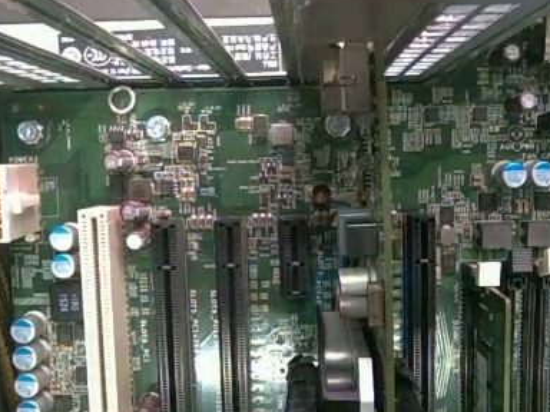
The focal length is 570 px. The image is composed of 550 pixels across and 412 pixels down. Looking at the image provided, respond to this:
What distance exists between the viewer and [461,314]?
0.185m

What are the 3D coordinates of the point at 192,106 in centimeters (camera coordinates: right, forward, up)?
(-2.6, 18.5, 3.2)

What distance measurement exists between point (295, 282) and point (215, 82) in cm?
6.8

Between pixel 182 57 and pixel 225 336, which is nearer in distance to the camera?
pixel 182 57

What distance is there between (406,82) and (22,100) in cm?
12.4

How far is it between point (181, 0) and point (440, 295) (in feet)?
0.440

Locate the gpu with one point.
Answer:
(361, 326)

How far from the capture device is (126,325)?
190 mm

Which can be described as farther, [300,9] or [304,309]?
[304,309]

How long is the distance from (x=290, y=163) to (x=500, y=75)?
0.074 m

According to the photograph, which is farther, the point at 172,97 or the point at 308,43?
the point at 172,97

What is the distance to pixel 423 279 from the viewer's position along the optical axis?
18.0 cm

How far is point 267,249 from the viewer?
0.616 feet

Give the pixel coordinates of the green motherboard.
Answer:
(245, 183)

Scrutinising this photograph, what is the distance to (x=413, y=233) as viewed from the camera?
0.179 metres

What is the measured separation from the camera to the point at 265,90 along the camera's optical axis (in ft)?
0.601

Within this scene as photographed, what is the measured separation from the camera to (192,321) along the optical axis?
19.0 cm

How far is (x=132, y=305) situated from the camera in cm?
19.0

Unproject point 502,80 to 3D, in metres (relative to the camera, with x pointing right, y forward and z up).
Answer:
(0.074, 0.178, 0.041)
